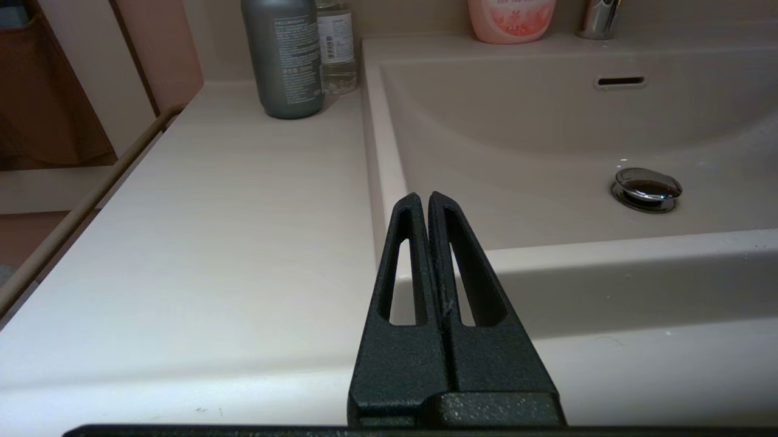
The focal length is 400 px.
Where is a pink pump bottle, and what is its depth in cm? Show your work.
Location: (512, 22)
Endpoints: (472, 22), (549, 22)
Span in the image = 549 - 472 = 77 px
True span ≈ 9.8 cm
Depth = focal length * true span / span in the image = 400 * 9.8 / 77 = 50.9 cm
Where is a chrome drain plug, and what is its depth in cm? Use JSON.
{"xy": [647, 190], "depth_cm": 43.5}
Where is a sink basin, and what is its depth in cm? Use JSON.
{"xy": [503, 129], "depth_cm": 49.2}
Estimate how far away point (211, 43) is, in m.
0.52
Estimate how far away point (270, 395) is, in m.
0.20
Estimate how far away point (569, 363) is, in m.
0.20
